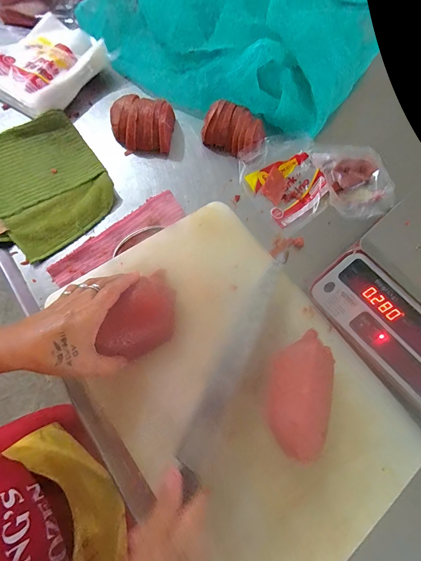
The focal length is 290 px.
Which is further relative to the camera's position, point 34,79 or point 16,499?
point 34,79

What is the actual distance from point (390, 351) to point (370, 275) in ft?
0.322

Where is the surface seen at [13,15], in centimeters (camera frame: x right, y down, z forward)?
(-39.8, -53.5, 58.8)

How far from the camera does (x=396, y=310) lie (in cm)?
36.0

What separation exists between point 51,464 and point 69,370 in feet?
0.531

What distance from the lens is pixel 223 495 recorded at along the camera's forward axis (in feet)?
1.059

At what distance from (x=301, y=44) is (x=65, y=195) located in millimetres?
498

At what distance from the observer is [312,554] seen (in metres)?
0.310

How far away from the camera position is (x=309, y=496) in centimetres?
32.9

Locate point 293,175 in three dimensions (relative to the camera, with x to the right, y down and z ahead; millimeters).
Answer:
(145, -184, 510)

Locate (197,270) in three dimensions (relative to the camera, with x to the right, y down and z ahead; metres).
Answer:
(-0.018, -0.014, 0.409)

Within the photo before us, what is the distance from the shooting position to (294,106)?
0.532 m

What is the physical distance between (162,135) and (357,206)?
35.8cm

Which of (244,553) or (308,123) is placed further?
(308,123)

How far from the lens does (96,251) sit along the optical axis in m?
0.424

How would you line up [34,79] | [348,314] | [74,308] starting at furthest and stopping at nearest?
1. [34,79]
2. [348,314]
3. [74,308]

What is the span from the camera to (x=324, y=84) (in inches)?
21.40

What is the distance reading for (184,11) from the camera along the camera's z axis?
1.727ft

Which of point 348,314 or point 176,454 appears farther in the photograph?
point 348,314

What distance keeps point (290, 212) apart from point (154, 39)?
1.400ft

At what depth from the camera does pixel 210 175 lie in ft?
1.670

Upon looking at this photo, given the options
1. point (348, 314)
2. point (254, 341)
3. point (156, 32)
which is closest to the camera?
point (254, 341)

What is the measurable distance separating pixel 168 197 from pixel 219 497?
0.408 m
